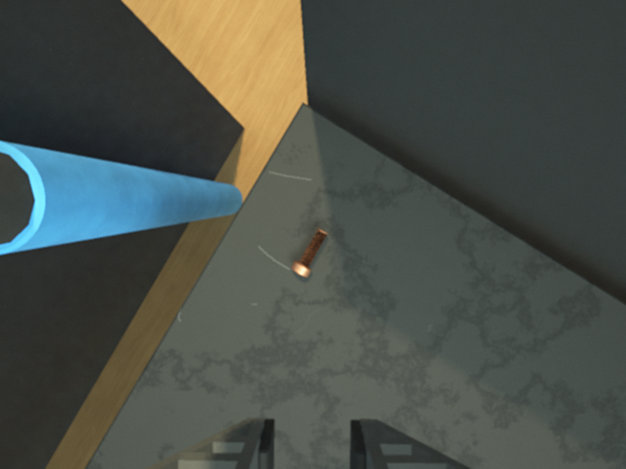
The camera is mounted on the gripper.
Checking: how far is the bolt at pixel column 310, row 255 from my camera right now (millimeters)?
That's 331 millimeters.
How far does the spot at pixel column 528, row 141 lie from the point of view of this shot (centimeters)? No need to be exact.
21 centimeters from the camera.
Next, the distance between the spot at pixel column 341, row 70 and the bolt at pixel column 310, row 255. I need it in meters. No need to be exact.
Best guess: 0.14 meters.
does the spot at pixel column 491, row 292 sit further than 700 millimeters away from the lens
No.
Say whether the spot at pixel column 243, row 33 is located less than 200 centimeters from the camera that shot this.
Yes.
